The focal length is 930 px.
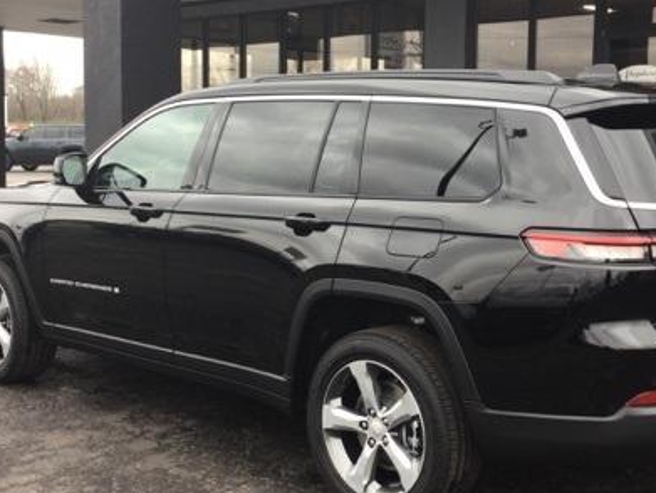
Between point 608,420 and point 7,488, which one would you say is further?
point 7,488

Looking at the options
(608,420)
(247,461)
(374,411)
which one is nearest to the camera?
(608,420)

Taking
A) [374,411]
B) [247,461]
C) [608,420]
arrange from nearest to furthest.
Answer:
[608,420], [374,411], [247,461]

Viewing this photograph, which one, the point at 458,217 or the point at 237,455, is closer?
the point at 458,217

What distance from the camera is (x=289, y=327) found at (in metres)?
3.97

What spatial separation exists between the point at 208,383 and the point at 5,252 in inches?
76.4

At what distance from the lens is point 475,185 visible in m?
3.46

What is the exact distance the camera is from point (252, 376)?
418 cm

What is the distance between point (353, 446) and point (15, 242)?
8.56ft

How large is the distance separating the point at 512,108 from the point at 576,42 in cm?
813

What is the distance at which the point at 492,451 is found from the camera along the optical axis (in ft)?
11.0

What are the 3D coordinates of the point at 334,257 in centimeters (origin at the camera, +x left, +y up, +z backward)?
(-3, -4, -377)

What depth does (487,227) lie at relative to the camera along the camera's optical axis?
10.9ft

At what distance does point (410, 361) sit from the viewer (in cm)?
350

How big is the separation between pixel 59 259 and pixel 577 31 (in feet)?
25.5

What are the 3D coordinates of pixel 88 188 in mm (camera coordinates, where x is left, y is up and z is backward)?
(1287, 314, -5122)

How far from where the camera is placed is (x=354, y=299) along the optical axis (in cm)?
375

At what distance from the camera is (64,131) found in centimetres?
3360

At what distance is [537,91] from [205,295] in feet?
5.95

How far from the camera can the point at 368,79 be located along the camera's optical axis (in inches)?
159

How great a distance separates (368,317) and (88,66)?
558cm

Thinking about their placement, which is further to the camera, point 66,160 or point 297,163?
point 66,160

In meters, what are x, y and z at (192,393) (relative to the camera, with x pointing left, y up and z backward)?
(0.78, -0.85, -5.51)
